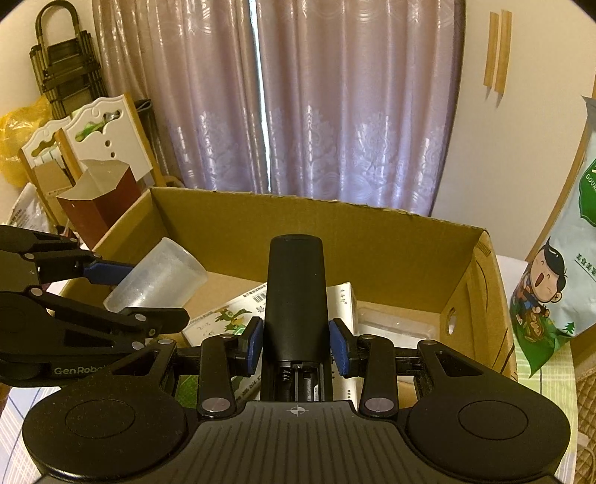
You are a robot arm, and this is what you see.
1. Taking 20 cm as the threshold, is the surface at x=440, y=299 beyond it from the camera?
yes
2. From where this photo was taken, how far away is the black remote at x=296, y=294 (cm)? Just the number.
15.0
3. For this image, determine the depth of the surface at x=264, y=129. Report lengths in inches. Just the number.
47.2
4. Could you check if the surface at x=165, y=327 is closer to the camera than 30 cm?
yes
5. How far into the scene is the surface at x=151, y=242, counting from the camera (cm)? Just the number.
27.9
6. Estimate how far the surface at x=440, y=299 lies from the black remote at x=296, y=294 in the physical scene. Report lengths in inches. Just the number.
7.4
